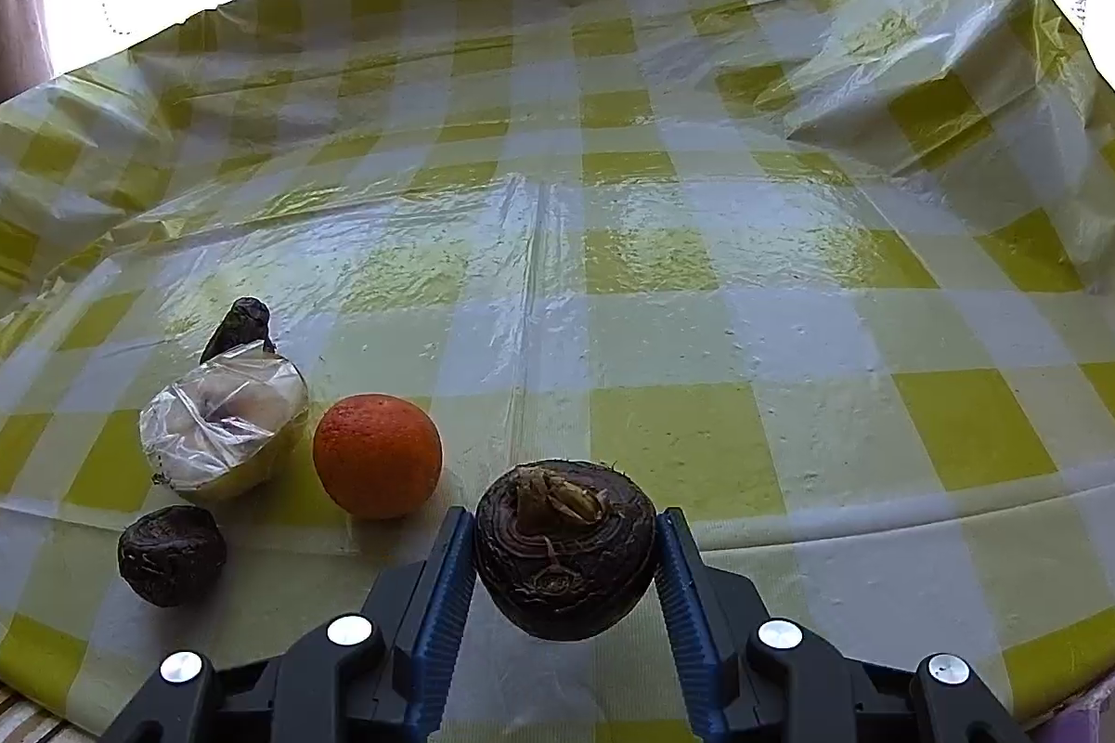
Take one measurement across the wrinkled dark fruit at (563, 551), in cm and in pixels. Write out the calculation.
Physical span ≈ 3.7 cm
Endpoints: (562, 640), (566, 461)
Apparent span = √((566 − 562)² + (640 − 461)²) = 179 px
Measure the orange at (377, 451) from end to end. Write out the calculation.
Physical span ≈ 3.6 cm
Endpoints: (377, 394), (377, 518)
Apparent span = 518 − 394 = 124 px
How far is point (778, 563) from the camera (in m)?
0.143
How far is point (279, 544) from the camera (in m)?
0.159
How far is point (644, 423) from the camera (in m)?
0.185
